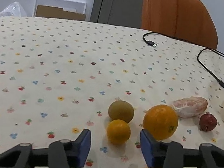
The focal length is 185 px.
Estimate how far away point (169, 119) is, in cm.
18.4
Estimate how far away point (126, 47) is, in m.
0.383
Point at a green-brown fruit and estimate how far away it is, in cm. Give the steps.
Location: (121, 111)
Edge pixels: (108, 108), (134, 113)
Size in the image = √((134 - 108)² + (113 - 108)²) = 26 px
True size ≈ 2.9 cm
Depth = focal length · true size / size in the image = 185 · 2.9 / 26 = 20.6 cm
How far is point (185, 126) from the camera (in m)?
0.233
